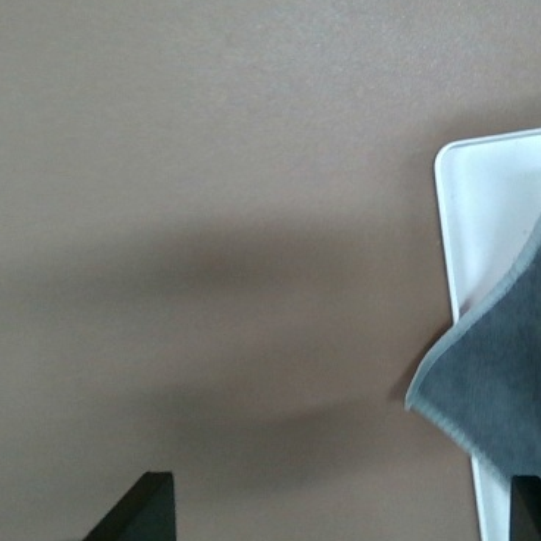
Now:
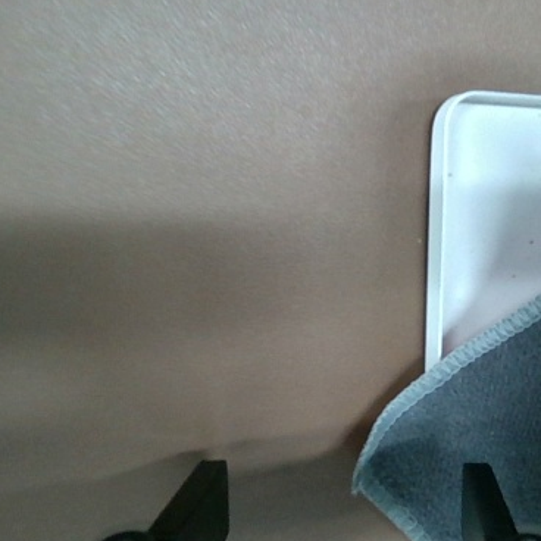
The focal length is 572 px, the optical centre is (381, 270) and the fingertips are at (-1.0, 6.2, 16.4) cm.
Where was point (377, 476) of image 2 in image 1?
[424, 398]
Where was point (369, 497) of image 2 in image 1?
[418, 410]
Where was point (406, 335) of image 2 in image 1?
[437, 303]
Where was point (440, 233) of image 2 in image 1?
[451, 236]
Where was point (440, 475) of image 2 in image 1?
[467, 393]
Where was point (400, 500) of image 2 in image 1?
[441, 412]
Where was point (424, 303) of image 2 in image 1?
[446, 282]
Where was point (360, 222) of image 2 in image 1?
[396, 237]
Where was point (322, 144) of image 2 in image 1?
[363, 190]
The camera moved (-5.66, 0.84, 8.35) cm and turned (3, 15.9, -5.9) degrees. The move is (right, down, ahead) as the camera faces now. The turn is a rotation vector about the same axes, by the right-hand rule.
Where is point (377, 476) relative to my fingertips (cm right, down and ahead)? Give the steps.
Same point in image 1: (424, 398)
Lens distortion: small
Corrected for the turn = (424, 398) rotated by (-3, -15.9, 5.9) degrees = (248, 429)
Shift in x = 248 - 377 = -129 px
Pixels from centre = 248 - 381 = -133 px
Depth = (focal length · move right - pixels from centre · move ahead) / shift = (572 · (-5.66) - (-133) · 8.35) / (-129) = (-3237.52 - (-1110.55)) / (-129) = -2126.97 / (-129) = 16.5 cm
Right of the camera = (x - centre x) · depth / focal length = (377 - 381) · 16.5 / 572 = -0.1 cm
Down from the camera = (y - centre y) · depth / focal length = (476 - 270) · 16.5 / 572 = 5.9 cm
From the fingertips = (right, down, depth) - fingertips = (-0.1, 5.9, 16.5) - (-1.0, 6.2, 16.4) = (0.9, -0.3, 0.1) cm
Is that point where the fingertips would close? yes
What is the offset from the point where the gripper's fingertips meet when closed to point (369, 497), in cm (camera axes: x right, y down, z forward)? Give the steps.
Same point in image 1: (418, 410)
Lens distortion: small
Corrected for the turn = (418, 410) rotated by (-3, -15.9, 5.9) degrees = (240, 441)
Shift in x = 240 - 369 = -129 px
Pixels from centre = 240 - 381 = -141 px
Depth = (focal length · move right - pixels from centre · move ahead) / shift = (572 · (-5.66) - (-141) · 8.35) / (-129) = (-3237.52 - (-1177.35)) / (-129) = -2060.17 / (-129) = 16.0 cm
Right of the camera = (x - centre x) · depth / focal length = (369 - 381) · 16.0 / 572 = -0.3 cm
Down from the camera = (y - centre y) · depth / focal length = (497 - 270) · 16.0 / 572 = 6.3 cm
From the fingertips = (right, down, depth) - fingertips = (-0.3, 6.3, 16.0) - (-1.0, 6.2, 16.4) = (0.7, 0.1, -0.4) cm
Is that point where the fingertips would close? yes
